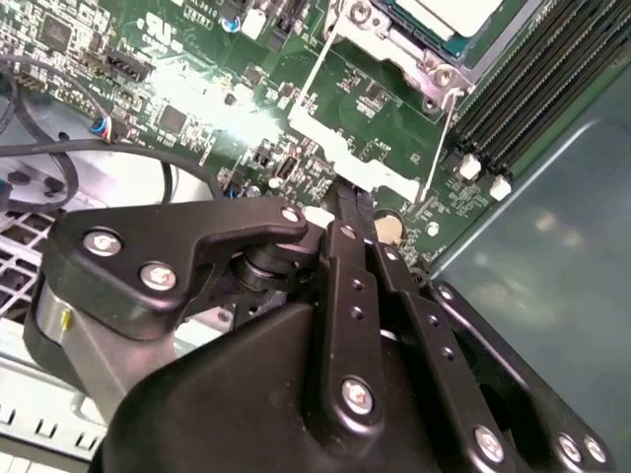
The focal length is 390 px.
When the point at (51, 54) and the point at (159, 330) are compared by distance to the camera, the closer is the point at (159, 330).
When the point at (302, 220) and the point at (379, 66) are compared by distance to the camera, the closer is the point at (302, 220).
When the socket at (389, 34) and the point at (455, 122) are compared by distance to the camera, the closer is the socket at (389, 34).
When the point at (131, 24) and the point at (510, 310) are compared by distance to the camera, the closer is the point at (131, 24).
The distance from the point at (455, 122) to the socket at (389, 34) is 5.3 centimeters.
The real-world distance between the point at (379, 66) and the point at (302, 220) is approximately 10.0 centimeters.
As the crow flies, the point at (51, 54) to the point at (159, 330) is 17.0 centimeters.
